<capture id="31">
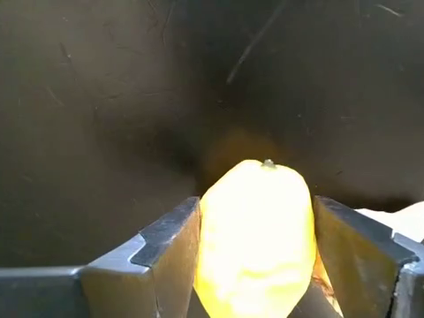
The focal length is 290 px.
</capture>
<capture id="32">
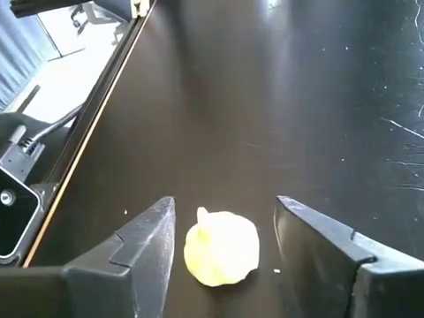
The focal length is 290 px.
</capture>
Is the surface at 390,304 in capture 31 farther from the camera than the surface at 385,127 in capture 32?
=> nope
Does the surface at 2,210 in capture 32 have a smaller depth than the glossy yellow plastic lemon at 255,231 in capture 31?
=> nope
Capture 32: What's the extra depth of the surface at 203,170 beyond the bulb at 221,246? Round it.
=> roughly 5 cm
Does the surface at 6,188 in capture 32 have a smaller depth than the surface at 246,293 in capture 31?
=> nope
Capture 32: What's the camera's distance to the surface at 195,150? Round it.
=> roughly 20 cm
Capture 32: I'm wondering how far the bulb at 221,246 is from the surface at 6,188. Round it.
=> roughly 13 cm
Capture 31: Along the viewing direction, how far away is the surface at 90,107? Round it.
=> roughly 12 cm
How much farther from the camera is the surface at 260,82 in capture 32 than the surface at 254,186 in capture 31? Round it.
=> 13 cm
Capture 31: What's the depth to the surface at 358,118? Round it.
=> roughly 12 cm
